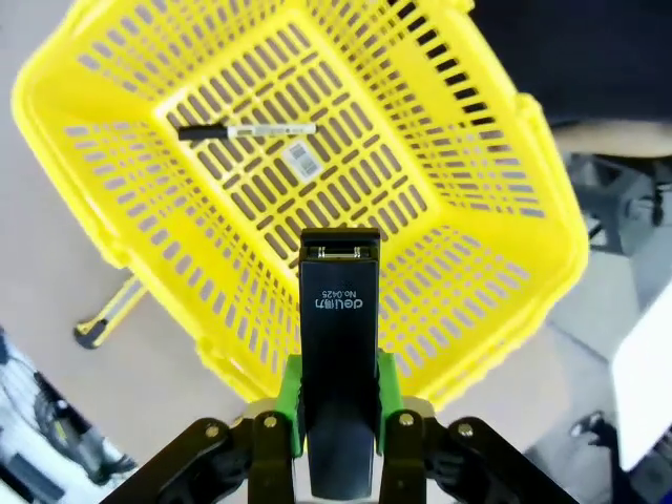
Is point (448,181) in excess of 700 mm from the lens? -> No.
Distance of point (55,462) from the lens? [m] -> 0.579
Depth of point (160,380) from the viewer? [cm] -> 41.7
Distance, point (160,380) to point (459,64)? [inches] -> 17.7
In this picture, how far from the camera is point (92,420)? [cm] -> 41.6
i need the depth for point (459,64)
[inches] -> 8.7
